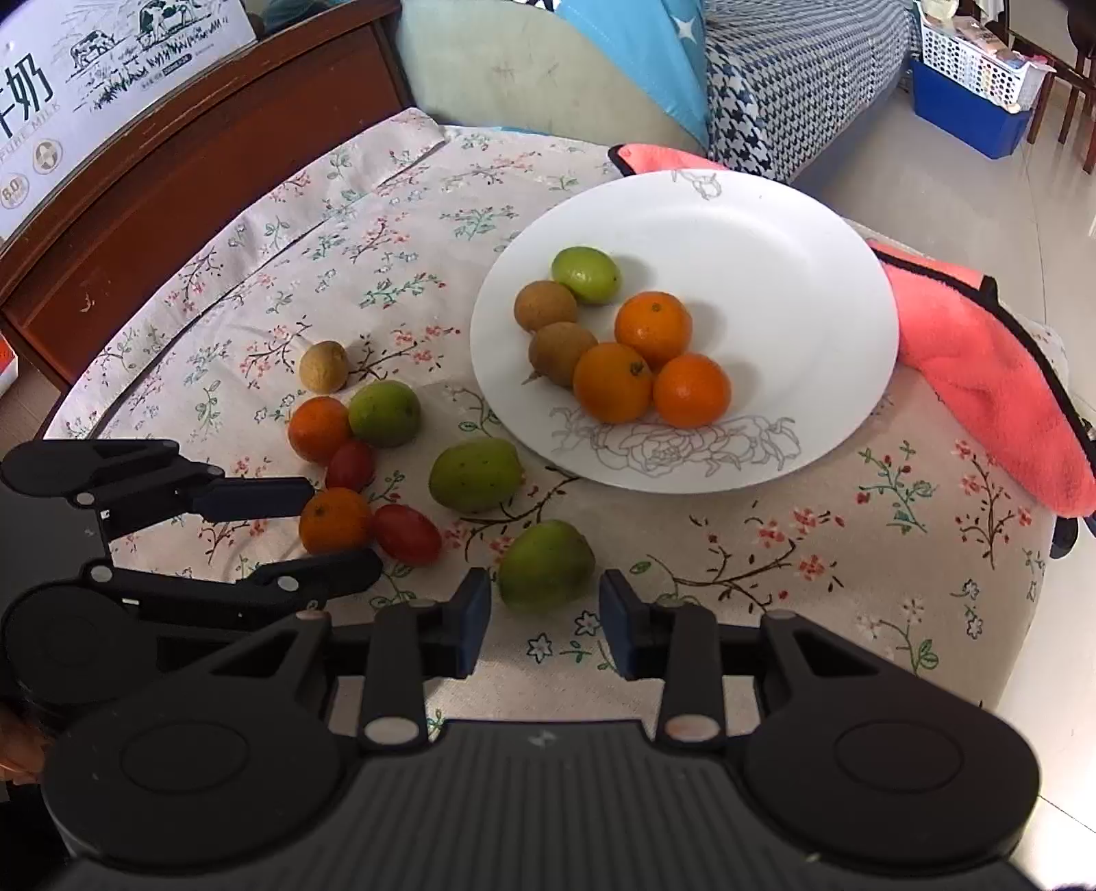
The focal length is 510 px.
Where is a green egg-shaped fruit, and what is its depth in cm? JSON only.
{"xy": [545, 566], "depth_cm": 16.2}
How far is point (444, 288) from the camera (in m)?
0.287
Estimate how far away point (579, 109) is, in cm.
35.1
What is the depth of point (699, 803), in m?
0.043
